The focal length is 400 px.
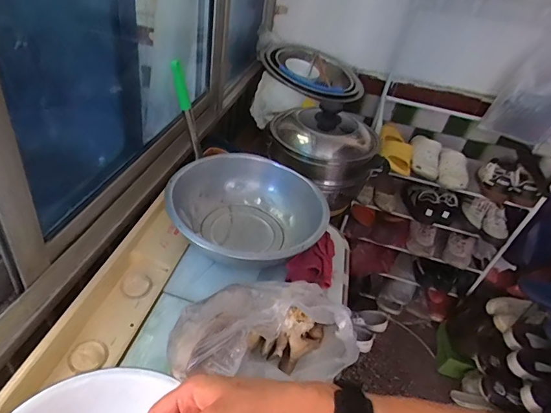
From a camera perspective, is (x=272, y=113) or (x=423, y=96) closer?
(x=272, y=113)

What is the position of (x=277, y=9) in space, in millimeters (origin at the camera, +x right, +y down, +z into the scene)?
(5, -707, 1429)

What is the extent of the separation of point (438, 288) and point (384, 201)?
0.55 meters

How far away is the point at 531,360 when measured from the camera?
132.8cm

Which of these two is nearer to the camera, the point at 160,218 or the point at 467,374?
the point at 160,218

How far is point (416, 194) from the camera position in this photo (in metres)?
1.76

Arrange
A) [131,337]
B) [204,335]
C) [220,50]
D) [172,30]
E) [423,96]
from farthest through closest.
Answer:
[423,96] → [172,30] → [220,50] → [131,337] → [204,335]

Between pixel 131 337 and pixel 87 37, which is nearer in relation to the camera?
pixel 131 337

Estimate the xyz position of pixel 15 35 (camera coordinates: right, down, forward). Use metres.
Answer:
(-1.154, -0.759, 1.686)

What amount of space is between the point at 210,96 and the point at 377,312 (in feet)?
4.46

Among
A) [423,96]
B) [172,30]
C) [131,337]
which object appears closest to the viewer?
[131,337]

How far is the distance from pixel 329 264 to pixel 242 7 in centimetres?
99.3

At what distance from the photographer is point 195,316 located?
55.4 cm

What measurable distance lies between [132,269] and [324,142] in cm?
57.4

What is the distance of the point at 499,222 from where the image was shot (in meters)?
1.60

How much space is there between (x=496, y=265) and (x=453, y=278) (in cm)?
23.7

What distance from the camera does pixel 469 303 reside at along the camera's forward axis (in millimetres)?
1743

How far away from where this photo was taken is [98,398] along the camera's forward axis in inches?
19.22

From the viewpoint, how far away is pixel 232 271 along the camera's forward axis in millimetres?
760

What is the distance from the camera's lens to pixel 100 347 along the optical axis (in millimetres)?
612

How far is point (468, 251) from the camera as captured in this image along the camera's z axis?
180.8cm

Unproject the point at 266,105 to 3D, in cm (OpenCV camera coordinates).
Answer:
(-3.3, -34.5, 136.2)

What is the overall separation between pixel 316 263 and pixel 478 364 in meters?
1.14
